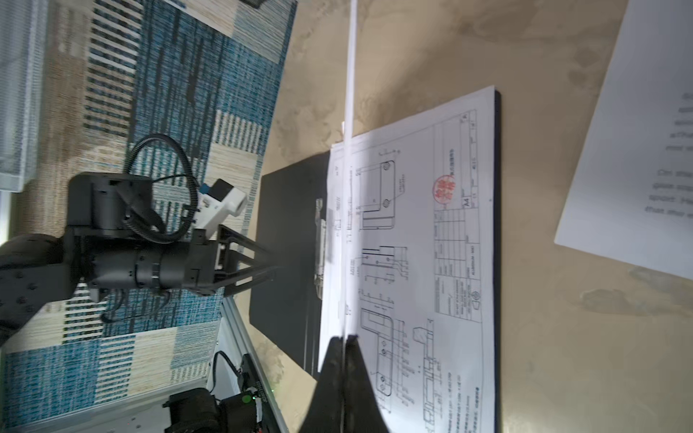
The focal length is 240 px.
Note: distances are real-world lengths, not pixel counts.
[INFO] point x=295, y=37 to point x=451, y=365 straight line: 0.58 m.
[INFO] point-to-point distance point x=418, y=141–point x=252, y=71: 0.49 m.
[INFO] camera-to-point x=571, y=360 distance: 0.15 m.
